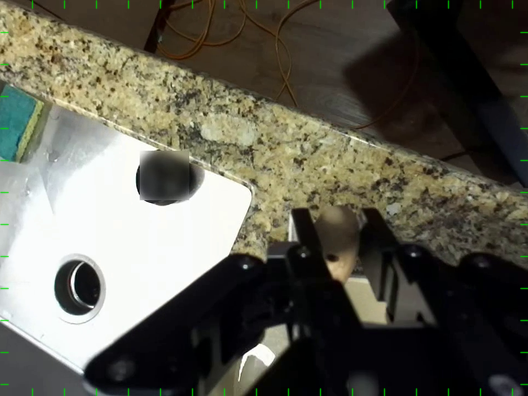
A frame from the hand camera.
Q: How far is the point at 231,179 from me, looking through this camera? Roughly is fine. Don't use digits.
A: Forty-two centimetres
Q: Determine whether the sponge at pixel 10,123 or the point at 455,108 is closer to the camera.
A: The sponge at pixel 10,123
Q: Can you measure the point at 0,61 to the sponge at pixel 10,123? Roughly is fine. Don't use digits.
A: Nineteen centimetres
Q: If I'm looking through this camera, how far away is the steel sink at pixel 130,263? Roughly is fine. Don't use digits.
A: Sixty-four centimetres
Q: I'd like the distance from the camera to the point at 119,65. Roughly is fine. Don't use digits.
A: Forty-six centimetres
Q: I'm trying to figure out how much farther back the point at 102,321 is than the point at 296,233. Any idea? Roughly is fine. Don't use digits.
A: Forty-nine centimetres
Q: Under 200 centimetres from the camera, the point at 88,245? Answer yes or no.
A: Yes
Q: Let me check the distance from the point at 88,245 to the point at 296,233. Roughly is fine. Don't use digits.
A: Fifty-nine centimetres
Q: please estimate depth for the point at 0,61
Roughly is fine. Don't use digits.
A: Fifty centimetres
